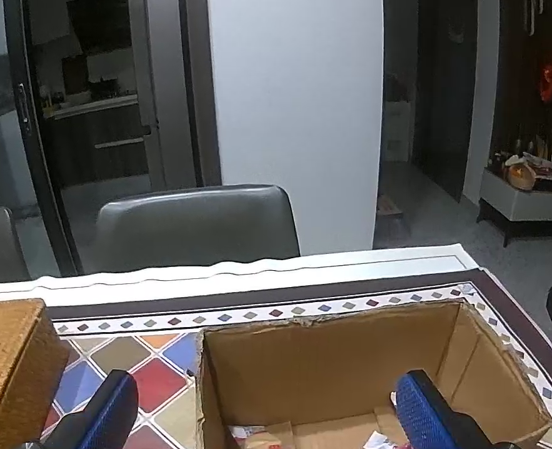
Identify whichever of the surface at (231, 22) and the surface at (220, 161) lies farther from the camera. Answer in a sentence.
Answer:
The surface at (220, 161) is further.
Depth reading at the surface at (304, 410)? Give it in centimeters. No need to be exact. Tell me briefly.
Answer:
About 34 cm.
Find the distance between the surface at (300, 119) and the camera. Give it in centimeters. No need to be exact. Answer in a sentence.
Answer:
It's roughly 131 cm from the lens.
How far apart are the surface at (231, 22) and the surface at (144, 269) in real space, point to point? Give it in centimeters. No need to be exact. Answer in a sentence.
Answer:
My estimate is 90 cm.
